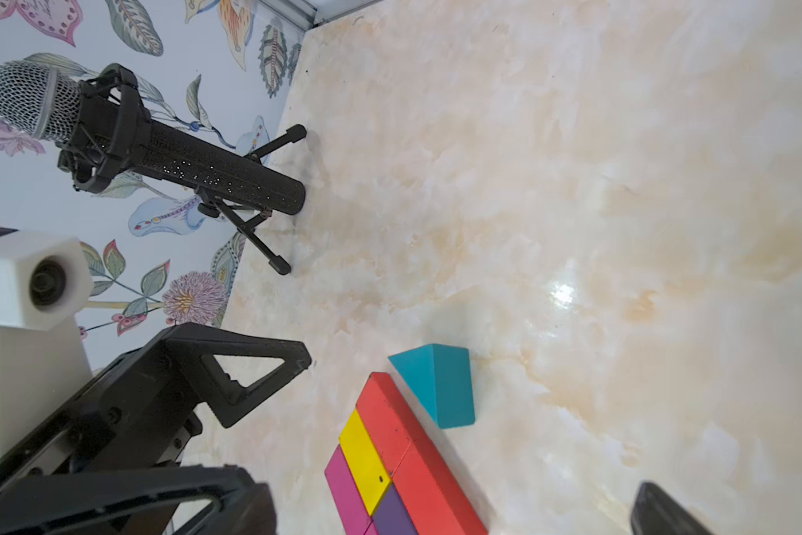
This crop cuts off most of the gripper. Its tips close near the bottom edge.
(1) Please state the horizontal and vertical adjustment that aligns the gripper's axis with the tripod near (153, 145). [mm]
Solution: left by 252 / up by 46
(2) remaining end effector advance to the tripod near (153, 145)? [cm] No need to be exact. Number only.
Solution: 27
